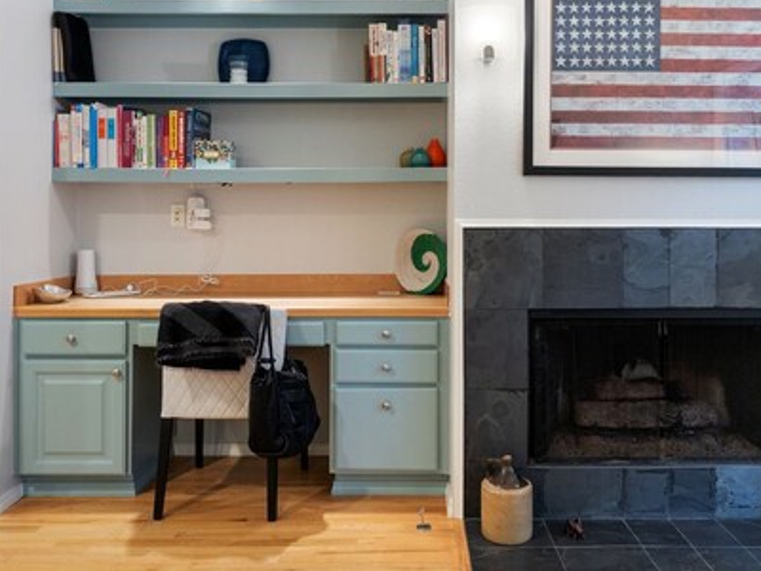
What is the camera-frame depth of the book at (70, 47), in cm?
318.9
